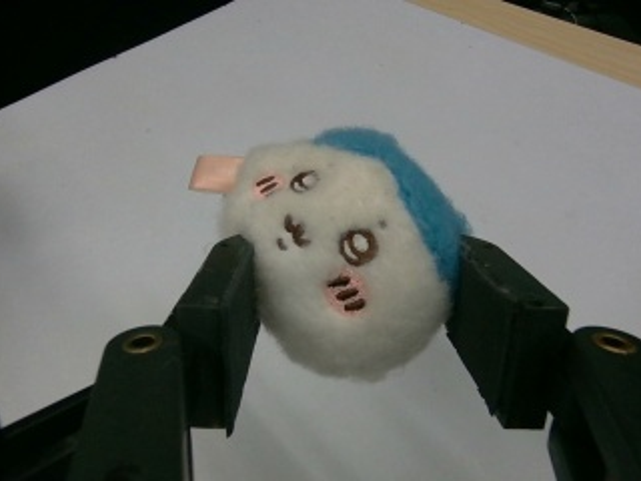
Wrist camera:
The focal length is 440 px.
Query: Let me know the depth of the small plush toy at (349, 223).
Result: ~0.074 m
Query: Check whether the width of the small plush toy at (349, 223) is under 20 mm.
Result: no
